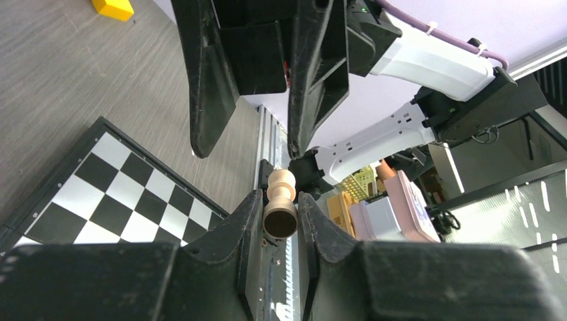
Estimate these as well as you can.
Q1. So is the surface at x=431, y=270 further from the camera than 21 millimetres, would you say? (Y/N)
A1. Y

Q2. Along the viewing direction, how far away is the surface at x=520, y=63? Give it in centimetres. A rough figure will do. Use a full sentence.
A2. The camera is separated from the surface at x=520, y=63 by 70 centimetres.

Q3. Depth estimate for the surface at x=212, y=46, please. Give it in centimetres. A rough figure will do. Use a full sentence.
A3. The estimated depth of the surface at x=212, y=46 from the camera is 17 centimetres.

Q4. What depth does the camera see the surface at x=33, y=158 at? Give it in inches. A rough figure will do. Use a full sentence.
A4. The camera sees the surface at x=33, y=158 at a depth of 11 inches.

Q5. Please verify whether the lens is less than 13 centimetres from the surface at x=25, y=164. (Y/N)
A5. N

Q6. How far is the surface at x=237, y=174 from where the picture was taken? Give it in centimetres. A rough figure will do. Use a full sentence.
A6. The estimated depth of the surface at x=237, y=174 from the camera is 57 centimetres.

